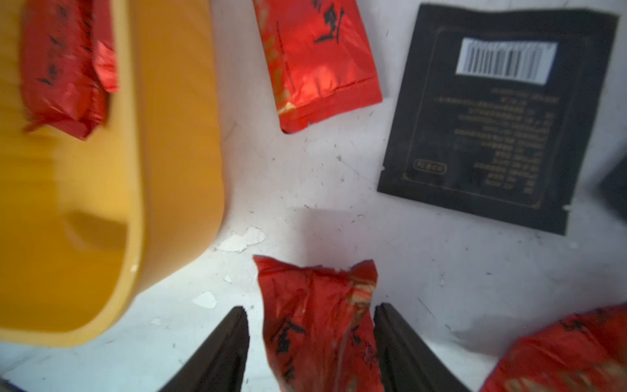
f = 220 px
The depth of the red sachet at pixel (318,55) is 10.9 centimeters.
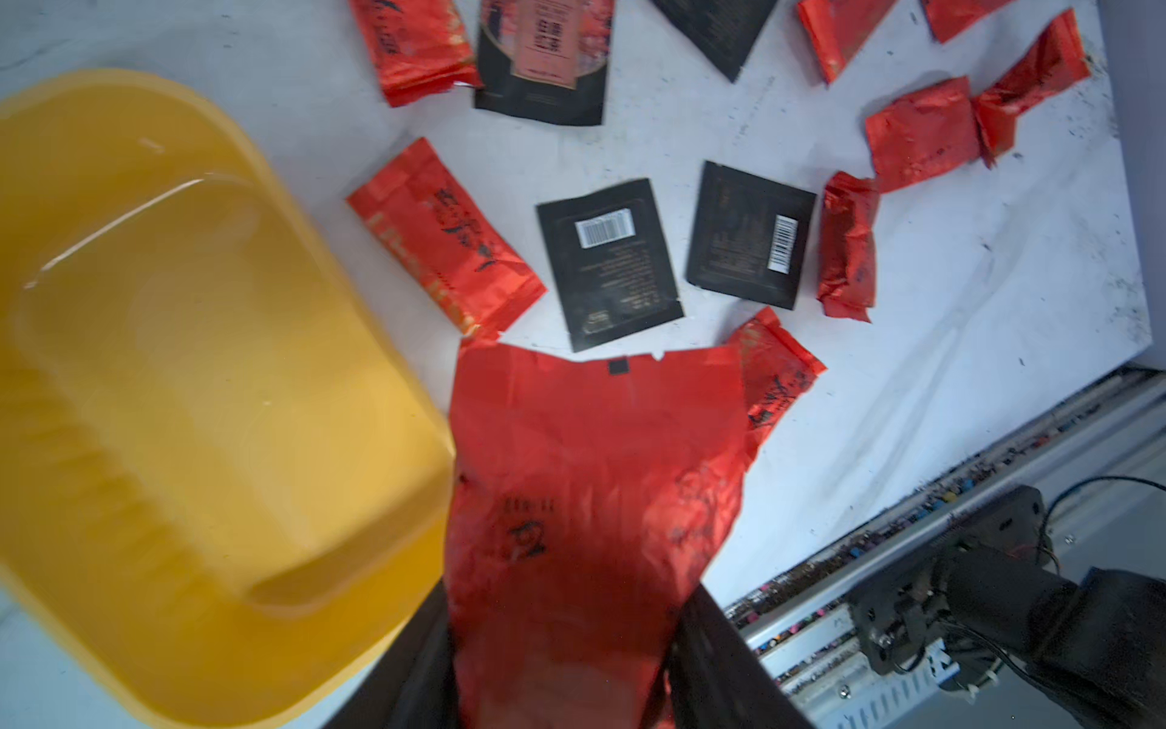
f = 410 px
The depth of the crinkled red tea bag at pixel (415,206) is 22.8 centimeters.
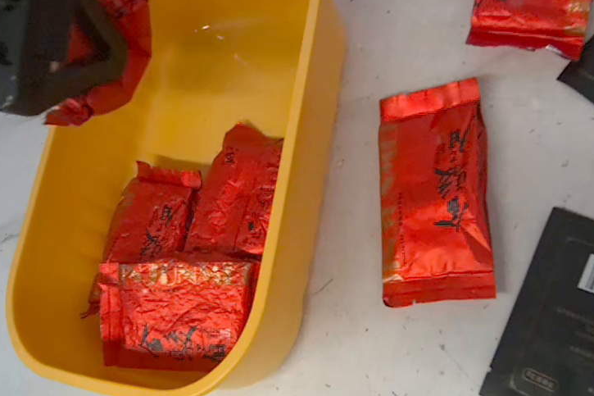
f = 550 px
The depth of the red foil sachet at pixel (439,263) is 26.3 centimeters.
